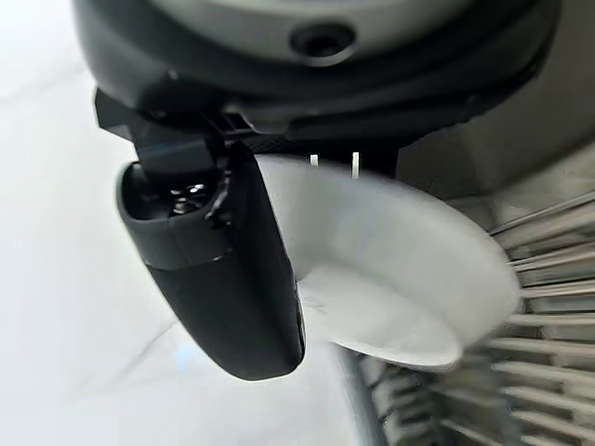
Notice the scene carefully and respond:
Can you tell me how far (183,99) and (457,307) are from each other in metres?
0.130

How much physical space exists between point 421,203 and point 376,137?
4.6 cm

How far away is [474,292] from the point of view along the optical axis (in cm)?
12.0

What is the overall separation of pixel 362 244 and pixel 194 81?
0.081 metres

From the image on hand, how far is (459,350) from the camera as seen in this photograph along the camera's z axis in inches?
5.60

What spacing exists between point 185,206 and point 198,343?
0.037 meters

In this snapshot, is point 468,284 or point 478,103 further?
point 468,284

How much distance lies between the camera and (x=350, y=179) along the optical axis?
10.1cm

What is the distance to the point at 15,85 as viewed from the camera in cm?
45.9

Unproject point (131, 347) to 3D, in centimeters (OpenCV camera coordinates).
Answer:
(-22.1, 15.4, 37.6)

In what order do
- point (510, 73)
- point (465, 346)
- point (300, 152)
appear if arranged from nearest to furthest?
point (510, 73) < point (300, 152) < point (465, 346)

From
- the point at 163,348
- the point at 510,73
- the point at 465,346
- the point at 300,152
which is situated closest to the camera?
the point at 510,73

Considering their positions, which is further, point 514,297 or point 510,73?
point 514,297

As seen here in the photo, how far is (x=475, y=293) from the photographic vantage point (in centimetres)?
12.0

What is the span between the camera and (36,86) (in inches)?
18.22

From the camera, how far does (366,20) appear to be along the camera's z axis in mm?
39

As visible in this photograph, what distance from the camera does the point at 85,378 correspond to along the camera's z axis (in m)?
0.361

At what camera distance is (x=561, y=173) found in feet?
0.476

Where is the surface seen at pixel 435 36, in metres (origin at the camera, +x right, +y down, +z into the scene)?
(0.020, -0.029, 0.041)

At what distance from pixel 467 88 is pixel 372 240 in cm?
6.6

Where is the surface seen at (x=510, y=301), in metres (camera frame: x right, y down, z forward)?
(0.093, 0.030, 0.122)

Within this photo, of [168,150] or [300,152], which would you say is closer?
[168,150]
